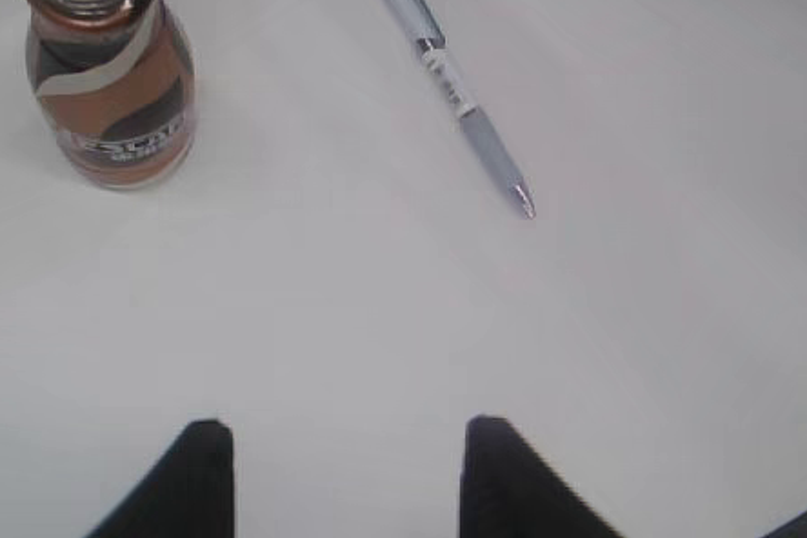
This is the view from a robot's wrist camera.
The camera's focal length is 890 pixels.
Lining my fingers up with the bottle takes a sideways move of 7 cm left.
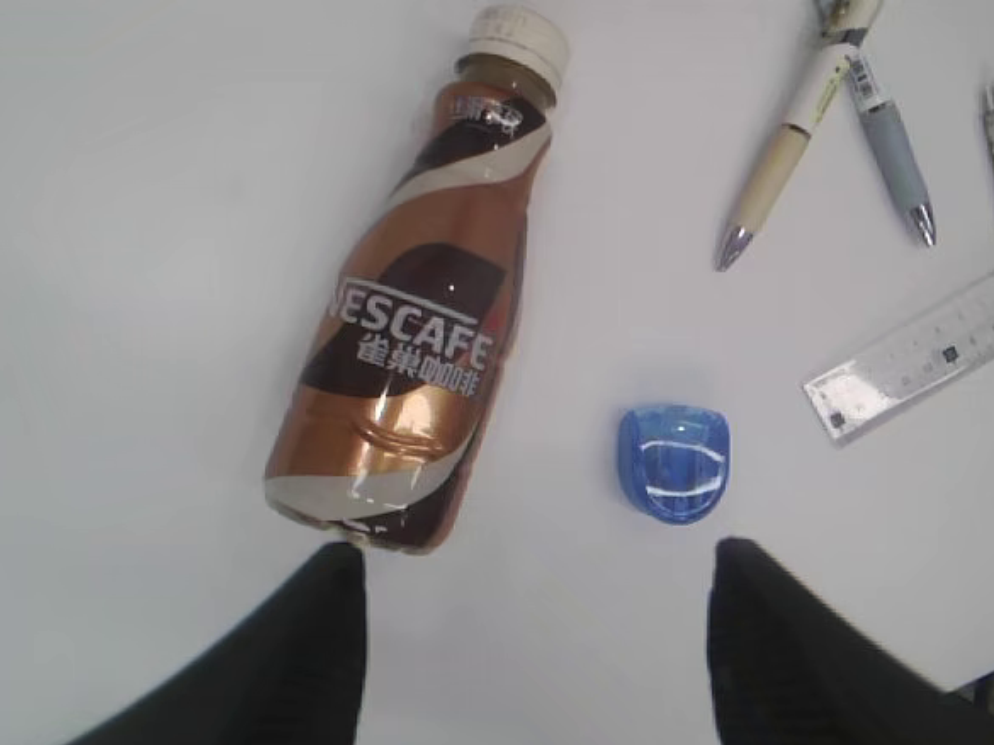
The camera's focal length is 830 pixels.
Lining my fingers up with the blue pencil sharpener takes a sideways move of 5 cm right.
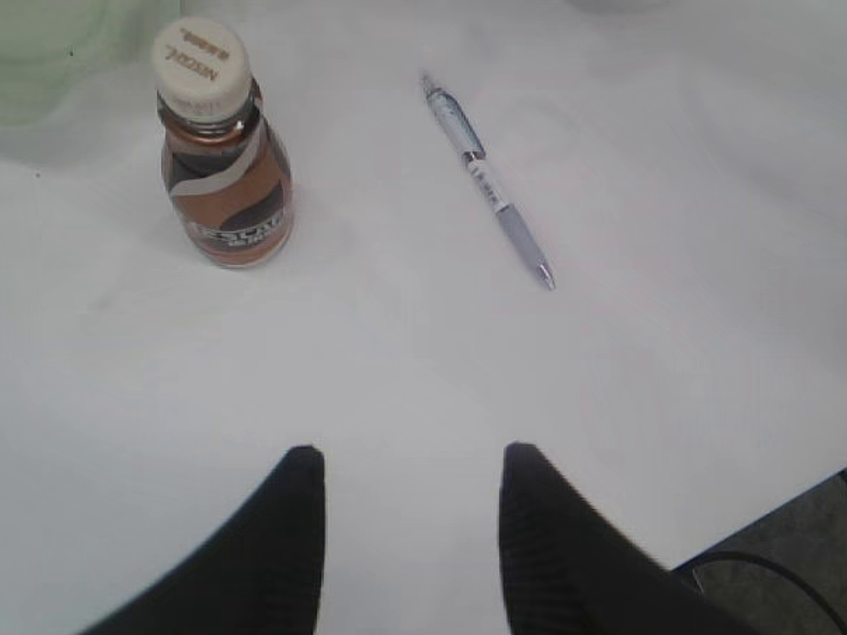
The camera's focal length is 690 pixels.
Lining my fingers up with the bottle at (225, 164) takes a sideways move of 7 cm left.
